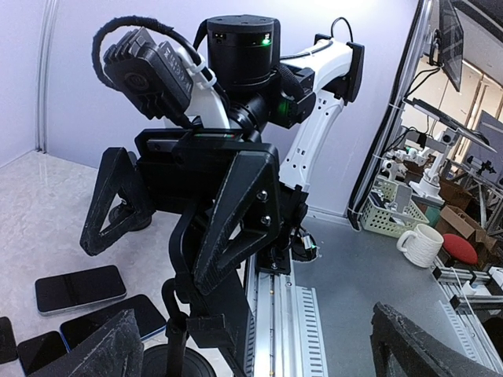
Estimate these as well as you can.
Q1. Exercise: find the lateral displacement from the fingertips to the phone near x=60, y=294. (in centimeters) Return JSON. Positive means right.
A1. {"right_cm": -28.7}

Q2. Approach-axis distance from fingertips to the phone near x=60, y=294, please. (in centimeters) Return JSON.
A2. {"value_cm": 16.2}

